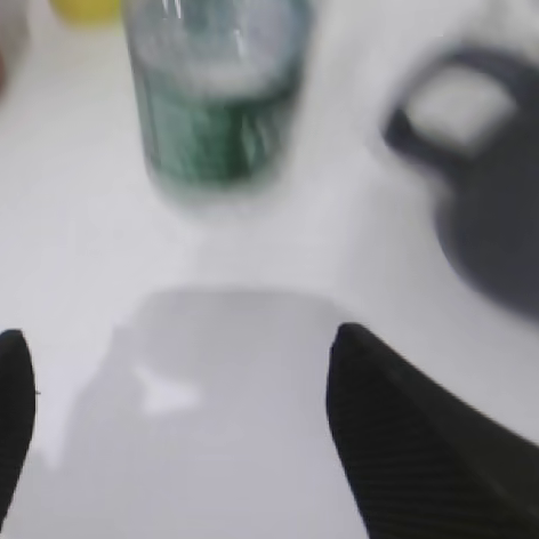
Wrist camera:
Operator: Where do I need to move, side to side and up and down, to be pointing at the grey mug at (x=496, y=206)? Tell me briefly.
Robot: Correction is 10.0 centimetres to the right and 1.3 centimetres up.
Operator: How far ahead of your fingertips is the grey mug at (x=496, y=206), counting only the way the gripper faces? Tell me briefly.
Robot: About 6.6 centimetres.
